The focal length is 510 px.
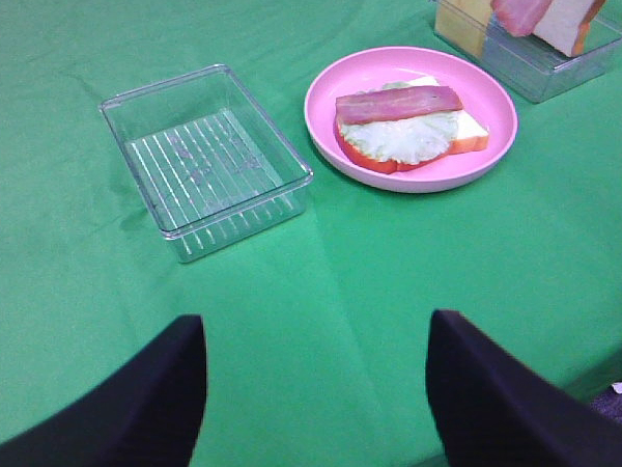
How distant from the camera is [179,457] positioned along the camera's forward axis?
0.337 feet

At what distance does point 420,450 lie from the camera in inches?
13.51

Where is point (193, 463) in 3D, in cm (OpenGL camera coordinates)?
(-7.5, -14.7, -33.7)

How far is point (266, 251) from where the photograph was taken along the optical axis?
438 mm

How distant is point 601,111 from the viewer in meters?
0.551

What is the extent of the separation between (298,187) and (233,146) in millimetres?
126

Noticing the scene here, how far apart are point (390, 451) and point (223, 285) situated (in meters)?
0.176

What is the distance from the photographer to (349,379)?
1.215 ft

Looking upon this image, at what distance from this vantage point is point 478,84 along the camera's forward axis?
54.3 centimetres

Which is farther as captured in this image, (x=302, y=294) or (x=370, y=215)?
(x=370, y=215)

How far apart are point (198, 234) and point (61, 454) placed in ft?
1.173

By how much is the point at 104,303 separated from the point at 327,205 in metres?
0.204

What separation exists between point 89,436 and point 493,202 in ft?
1.476

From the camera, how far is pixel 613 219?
460 mm

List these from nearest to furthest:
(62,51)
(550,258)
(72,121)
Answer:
(550,258) < (72,121) < (62,51)

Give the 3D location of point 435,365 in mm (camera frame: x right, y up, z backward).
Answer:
(28, -29, -115)

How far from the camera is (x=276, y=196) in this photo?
1.379 ft

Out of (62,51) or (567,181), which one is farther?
(62,51)

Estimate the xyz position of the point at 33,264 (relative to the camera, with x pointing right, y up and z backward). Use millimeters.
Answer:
(-231, -25, -433)

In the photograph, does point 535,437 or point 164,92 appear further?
point 164,92

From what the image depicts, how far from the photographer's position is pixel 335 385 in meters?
0.367

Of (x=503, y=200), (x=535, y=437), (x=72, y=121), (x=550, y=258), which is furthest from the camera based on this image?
(x=72, y=121)

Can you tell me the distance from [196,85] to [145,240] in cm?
17.6
